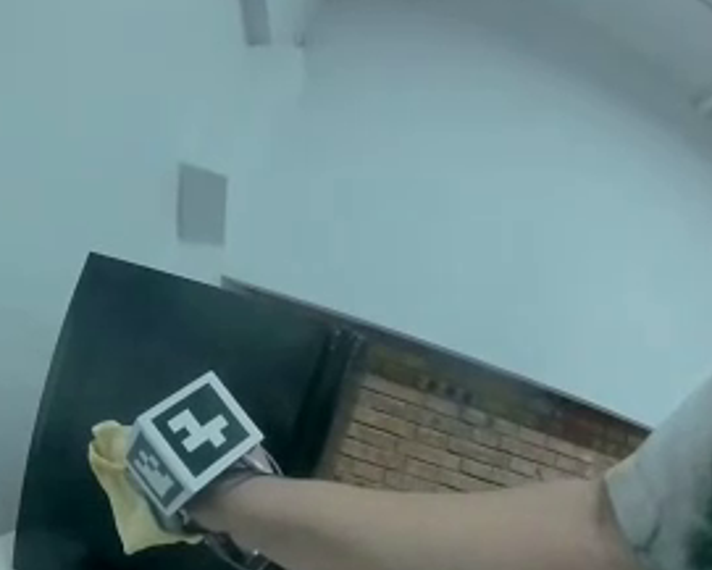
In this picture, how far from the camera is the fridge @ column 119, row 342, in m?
0.450 m
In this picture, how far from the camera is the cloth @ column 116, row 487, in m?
0.356 m
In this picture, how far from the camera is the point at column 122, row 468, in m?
0.354 m
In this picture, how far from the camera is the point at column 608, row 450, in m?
1.278 m
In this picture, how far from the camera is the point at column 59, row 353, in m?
0.451 m
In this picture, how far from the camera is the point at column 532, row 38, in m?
1.600 m
